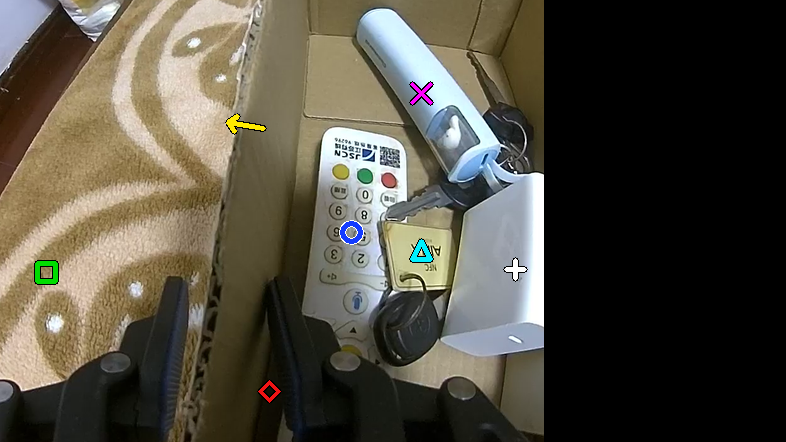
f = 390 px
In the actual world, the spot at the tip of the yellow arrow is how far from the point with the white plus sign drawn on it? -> It's about 17.6 centimetres.
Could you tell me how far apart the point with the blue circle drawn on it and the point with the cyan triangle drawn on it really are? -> That's roughly 3.2 centimetres.
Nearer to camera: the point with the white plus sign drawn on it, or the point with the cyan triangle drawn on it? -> The point with the white plus sign drawn on it is closer.
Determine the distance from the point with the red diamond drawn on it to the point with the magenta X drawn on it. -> 15.1 centimetres or so.
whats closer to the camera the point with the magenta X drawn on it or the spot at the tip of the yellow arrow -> The point with the magenta X drawn on it, by the look of it.
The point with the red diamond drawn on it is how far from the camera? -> 14.9 centimetres.
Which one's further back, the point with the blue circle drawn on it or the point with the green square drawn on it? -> Looks like the point with the green square drawn on it.
